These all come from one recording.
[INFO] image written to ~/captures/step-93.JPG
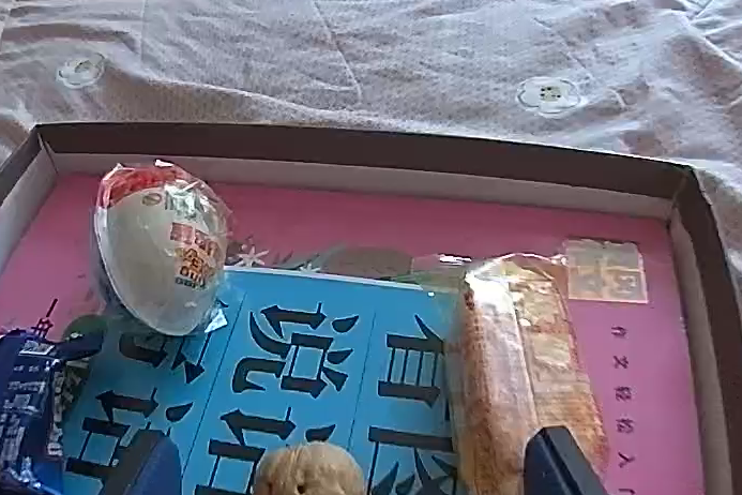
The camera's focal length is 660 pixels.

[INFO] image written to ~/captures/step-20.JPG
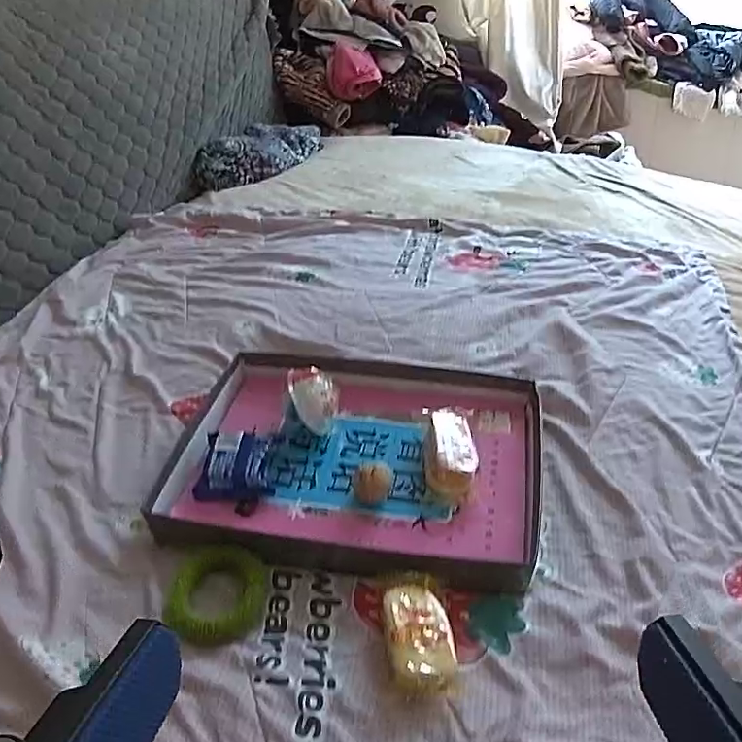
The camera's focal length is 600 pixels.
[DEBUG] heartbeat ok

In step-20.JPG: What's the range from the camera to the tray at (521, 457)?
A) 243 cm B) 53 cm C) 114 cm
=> B
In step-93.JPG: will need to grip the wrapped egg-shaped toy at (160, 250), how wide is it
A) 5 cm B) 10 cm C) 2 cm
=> A
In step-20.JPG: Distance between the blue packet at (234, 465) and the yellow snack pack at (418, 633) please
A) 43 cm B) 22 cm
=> B
